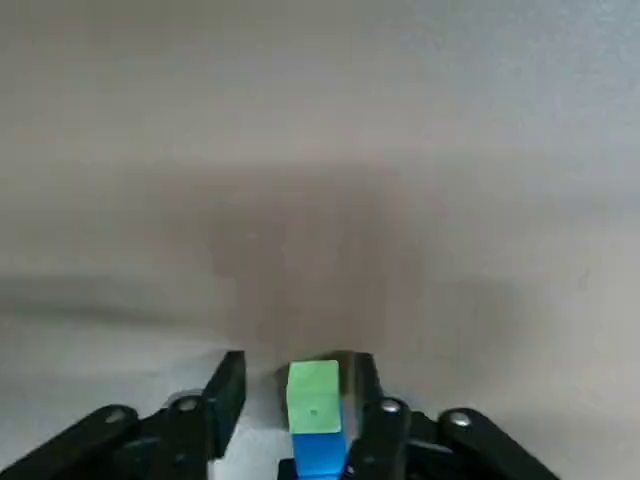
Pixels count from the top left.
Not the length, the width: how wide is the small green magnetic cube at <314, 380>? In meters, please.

0.019 meters

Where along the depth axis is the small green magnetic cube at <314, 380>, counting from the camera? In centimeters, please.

14.4 centimeters

